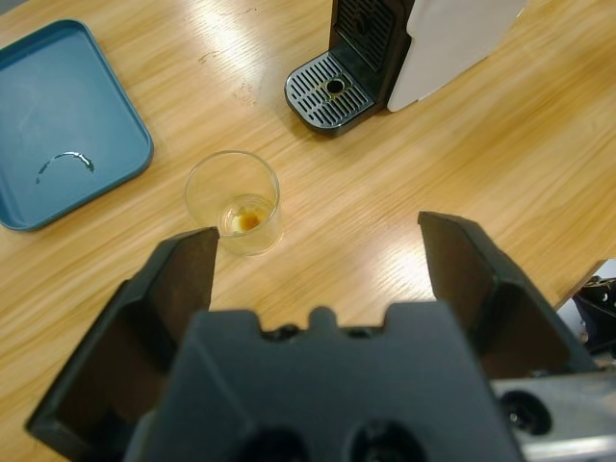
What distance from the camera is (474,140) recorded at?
0.334 meters

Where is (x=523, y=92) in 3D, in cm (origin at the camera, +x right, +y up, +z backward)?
(26.1, 19.6, -35.3)

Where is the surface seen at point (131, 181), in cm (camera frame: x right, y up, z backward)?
(-19.3, 7.2, -30.0)

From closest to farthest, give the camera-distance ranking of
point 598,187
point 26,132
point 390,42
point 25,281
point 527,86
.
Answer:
point 390,42, point 25,281, point 26,132, point 598,187, point 527,86

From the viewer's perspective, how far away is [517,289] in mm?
72

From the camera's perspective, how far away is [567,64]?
1.212 feet

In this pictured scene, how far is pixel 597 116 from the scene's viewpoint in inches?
13.90

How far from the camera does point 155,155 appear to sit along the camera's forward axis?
30.8 centimetres

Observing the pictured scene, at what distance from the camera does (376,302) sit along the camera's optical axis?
0.941 feet

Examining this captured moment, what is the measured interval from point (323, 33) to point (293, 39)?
0.040 meters

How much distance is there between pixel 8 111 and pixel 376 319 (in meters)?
0.468

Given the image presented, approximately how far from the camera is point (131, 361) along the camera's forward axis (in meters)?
0.073

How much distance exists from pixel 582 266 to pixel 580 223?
49mm

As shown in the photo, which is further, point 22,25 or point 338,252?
point 22,25

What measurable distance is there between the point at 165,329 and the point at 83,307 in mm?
262

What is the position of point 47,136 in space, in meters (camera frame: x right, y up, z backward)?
(-0.290, 0.124, -0.303)

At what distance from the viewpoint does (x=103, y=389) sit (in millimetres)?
63

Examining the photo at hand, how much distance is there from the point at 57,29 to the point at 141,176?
9.03 inches

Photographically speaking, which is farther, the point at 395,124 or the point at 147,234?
the point at 395,124

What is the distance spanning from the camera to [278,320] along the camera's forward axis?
0.912ft

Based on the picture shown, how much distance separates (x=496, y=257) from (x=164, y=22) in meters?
0.455

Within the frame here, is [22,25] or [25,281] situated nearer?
[25,281]

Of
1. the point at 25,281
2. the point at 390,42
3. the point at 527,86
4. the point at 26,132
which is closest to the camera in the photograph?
the point at 390,42
